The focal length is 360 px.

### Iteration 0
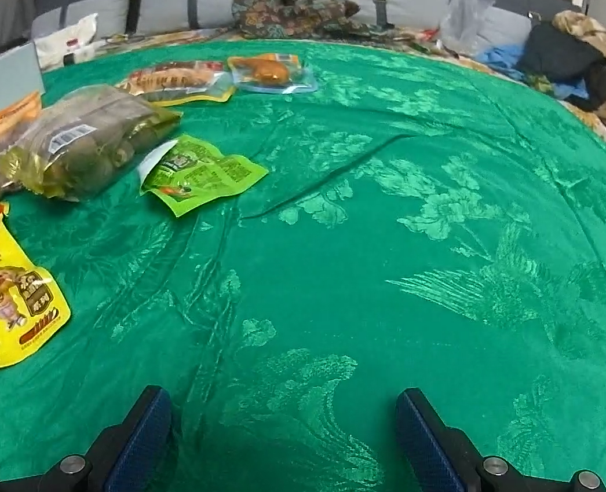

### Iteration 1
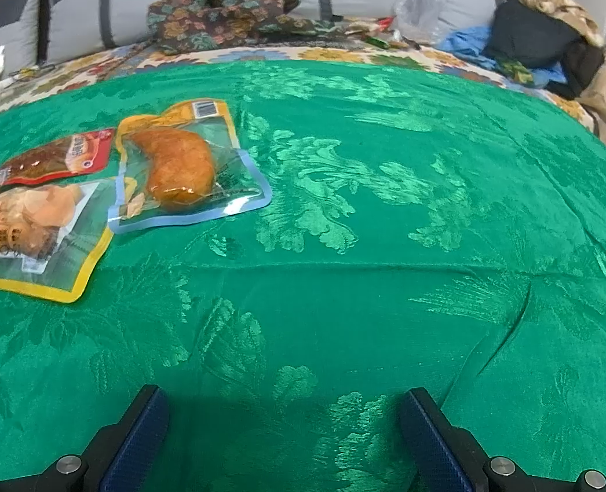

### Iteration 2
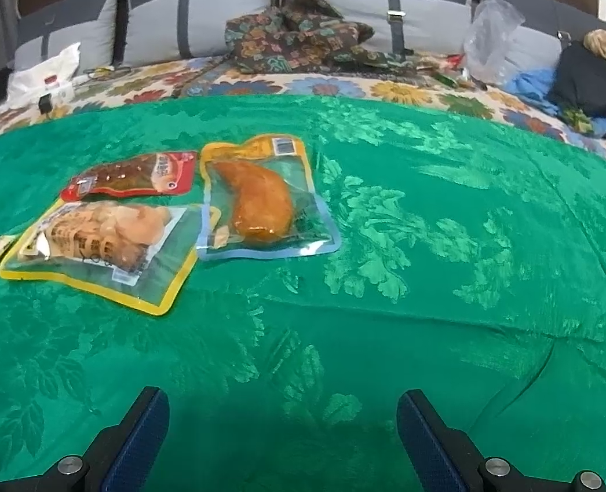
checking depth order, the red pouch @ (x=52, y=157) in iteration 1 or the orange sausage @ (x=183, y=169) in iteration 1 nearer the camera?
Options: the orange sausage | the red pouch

the orange sausage

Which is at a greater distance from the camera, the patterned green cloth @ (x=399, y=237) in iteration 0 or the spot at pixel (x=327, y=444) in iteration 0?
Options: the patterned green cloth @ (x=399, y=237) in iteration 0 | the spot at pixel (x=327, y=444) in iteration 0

the patterned green cloth @ (x=399, y=237) in iteration 0

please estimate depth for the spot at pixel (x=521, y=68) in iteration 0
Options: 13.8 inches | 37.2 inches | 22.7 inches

37.2 inches

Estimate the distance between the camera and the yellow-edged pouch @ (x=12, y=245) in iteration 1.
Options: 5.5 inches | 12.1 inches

5.5 inches

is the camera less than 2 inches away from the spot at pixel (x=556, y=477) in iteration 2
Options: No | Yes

No

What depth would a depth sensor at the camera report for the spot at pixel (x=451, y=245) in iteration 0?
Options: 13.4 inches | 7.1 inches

7.1 inches

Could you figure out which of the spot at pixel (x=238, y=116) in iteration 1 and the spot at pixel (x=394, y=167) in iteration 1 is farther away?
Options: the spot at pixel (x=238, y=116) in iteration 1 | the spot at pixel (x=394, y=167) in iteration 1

the spot at pixel (x=238, y=116) in iteration 1

